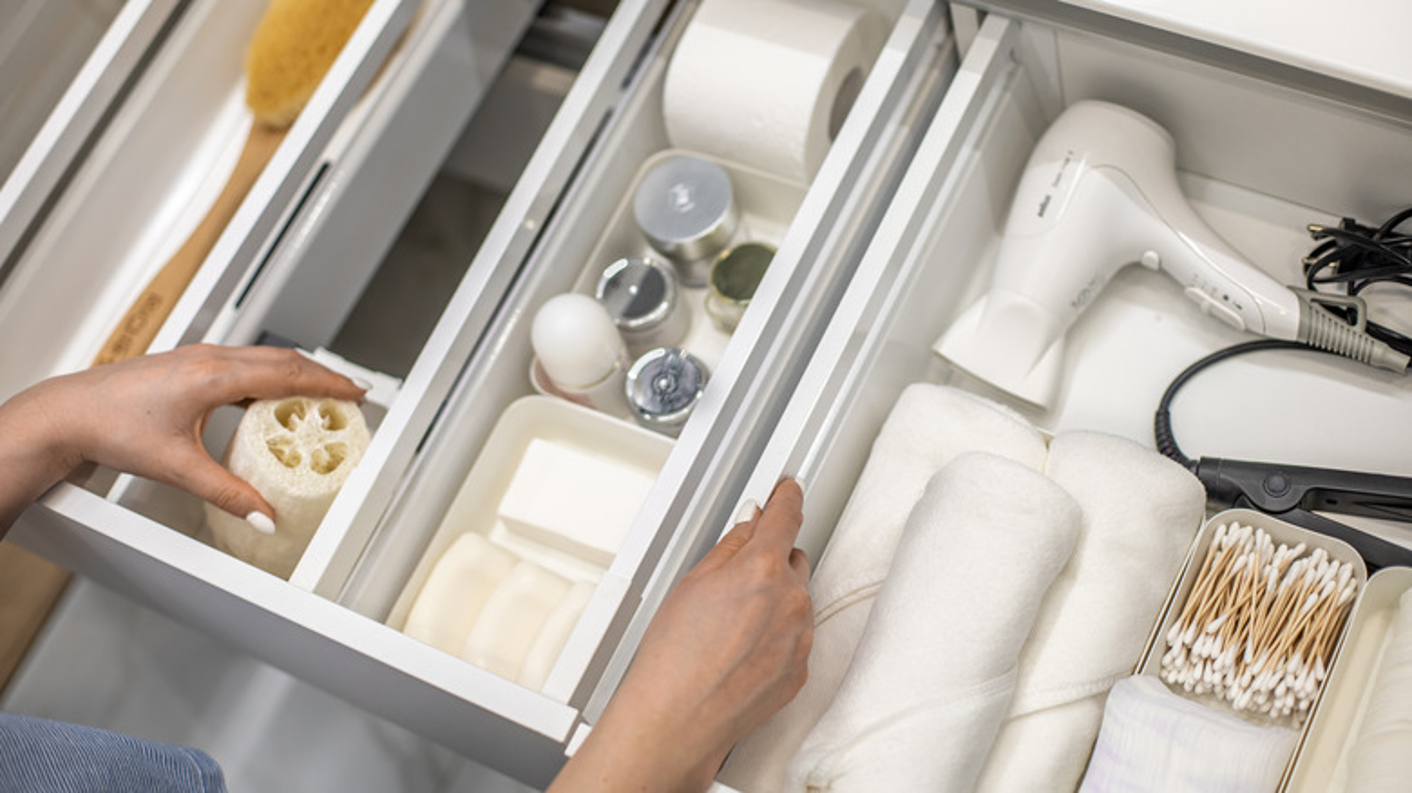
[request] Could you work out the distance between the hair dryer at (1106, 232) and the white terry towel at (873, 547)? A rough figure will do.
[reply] 23 centimeters
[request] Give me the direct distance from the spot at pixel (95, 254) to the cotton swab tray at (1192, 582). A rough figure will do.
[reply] 71 centimeters
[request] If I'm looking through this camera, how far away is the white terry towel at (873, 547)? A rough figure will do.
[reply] 87 centimeters
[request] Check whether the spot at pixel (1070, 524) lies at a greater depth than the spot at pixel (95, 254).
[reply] no
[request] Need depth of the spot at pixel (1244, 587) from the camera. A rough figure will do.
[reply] 82 centimeters
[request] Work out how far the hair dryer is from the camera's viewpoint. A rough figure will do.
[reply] 93 centimeters
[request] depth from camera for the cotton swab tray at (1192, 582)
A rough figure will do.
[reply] 84 centimeters
